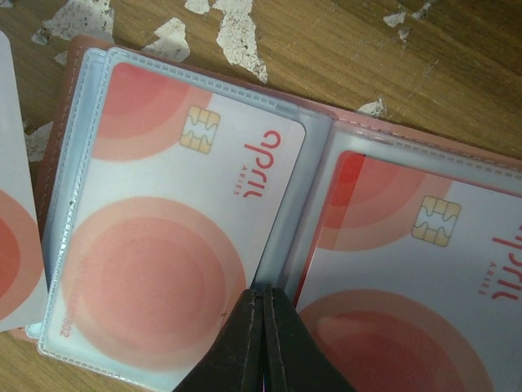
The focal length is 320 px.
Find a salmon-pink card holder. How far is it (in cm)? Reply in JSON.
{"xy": [182, 185], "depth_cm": 8.8}
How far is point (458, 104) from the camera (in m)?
0.086
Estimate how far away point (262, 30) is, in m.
0.095
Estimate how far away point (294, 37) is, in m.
0.093
